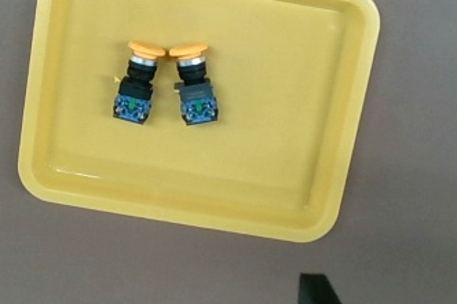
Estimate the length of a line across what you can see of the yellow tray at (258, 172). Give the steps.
True size ≈ 33.3 cm
Edge pixels: (31, 65), (358, 120)
Size in pixels = sqrt((358 - 31)^2 + (120 - 65)^2) = 332 px
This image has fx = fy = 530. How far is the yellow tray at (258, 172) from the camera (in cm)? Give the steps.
Distance from the camera = focal length * true size / size in pixels = 530 * 33.3 / 332 = 53.2 cm
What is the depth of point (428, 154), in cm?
56.7
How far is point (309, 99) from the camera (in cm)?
55.9
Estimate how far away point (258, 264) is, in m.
0.591
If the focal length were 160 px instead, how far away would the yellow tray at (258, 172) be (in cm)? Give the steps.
Distance from the camera = focal length * true size / size in pixels = 160 * 33.3 / 332 = 16.0 cm
